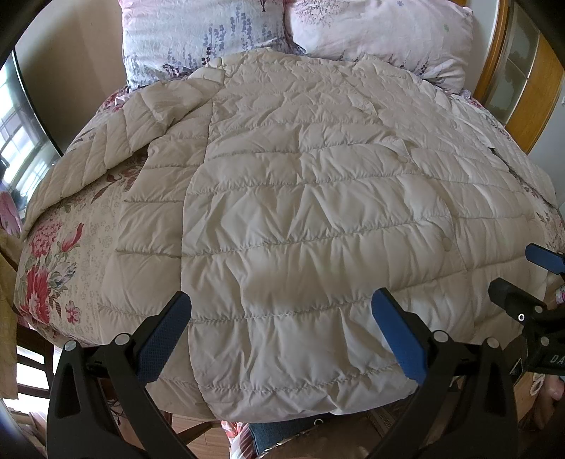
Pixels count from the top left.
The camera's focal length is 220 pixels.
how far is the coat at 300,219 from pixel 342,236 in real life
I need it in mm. Around 29 mm
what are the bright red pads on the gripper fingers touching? The pads on the gripper fingers are blue, not red.
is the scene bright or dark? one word Bright
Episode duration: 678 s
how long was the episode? The episode was 678 s long.
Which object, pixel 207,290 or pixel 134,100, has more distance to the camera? Pixel 134,100
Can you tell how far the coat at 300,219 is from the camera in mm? Around 138 mm
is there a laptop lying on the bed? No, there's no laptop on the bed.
